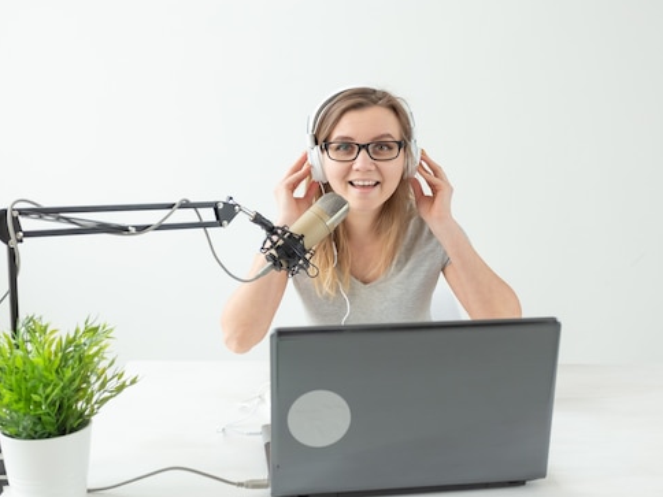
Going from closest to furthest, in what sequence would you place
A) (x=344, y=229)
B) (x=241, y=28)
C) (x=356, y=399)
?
(x=356, y=399)
(x=344, y=229)
(x=241, y=28)

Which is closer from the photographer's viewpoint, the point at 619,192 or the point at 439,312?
the point at 439,312

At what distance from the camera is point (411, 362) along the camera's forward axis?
1.12 meters

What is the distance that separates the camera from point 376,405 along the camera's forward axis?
1123 mm

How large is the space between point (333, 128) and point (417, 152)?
19 centimetres

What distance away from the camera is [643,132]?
294 cm

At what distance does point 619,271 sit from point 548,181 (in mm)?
430

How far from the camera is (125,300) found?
3.09 meters

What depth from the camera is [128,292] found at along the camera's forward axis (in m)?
3.08

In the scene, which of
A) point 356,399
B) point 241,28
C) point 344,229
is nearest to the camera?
point 356,399

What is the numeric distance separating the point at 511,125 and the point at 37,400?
2219 millimetres

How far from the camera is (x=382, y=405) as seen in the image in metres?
1.12

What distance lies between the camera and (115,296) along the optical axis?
10.1ft

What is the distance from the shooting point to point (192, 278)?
121 inches

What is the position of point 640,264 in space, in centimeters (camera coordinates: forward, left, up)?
(302, -113, -6)

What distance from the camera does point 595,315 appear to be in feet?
10.1

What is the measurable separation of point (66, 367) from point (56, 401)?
5cm

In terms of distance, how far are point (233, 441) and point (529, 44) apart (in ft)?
6.61

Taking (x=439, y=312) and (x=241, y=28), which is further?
(x=241, y=28)

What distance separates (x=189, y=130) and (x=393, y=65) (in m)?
0.76

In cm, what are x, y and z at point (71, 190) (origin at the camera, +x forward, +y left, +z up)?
(301, 93, 21)

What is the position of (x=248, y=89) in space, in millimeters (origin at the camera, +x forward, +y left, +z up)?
(2950, 292, 560)
